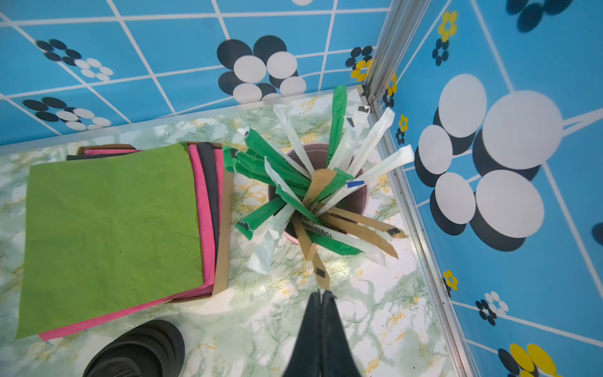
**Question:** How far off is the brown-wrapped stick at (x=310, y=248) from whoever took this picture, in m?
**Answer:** Roughly 0.170 metres.

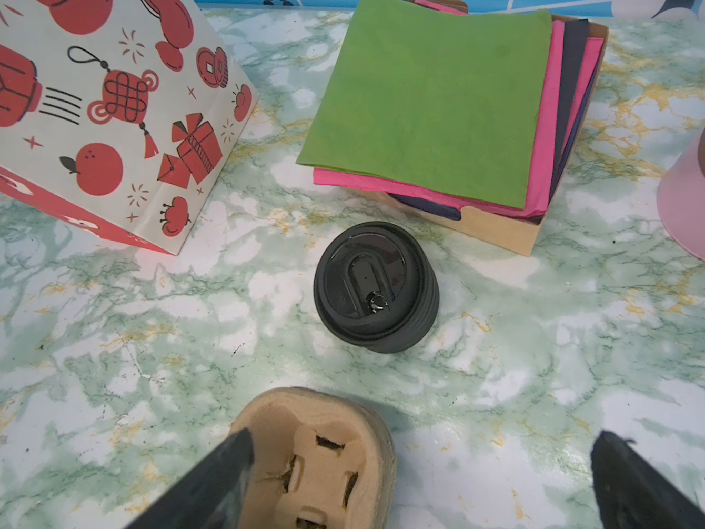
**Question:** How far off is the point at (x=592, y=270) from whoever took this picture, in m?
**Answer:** Roughly 0.264 metres.

